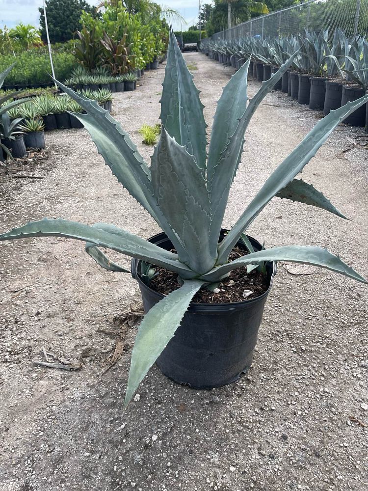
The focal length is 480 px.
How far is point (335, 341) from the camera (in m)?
1.653
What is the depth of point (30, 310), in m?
1.858
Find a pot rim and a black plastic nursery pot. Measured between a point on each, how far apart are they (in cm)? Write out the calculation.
Pot rim: pixel (201, 304), depth ≈ 127.0 cm
Black plastic nursery pot: pixel (209, 335), depth ≈ 135.6 cm
Offset in the image plane ≈ 10.0 cm
Depth offset = 135.6 − 127.0 = 8.6 cm
Straight-line distance = √(offset in the image plane² + depth offset²) = √(10.0² + 8.6²) = 13.2 cm
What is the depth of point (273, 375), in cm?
154.3
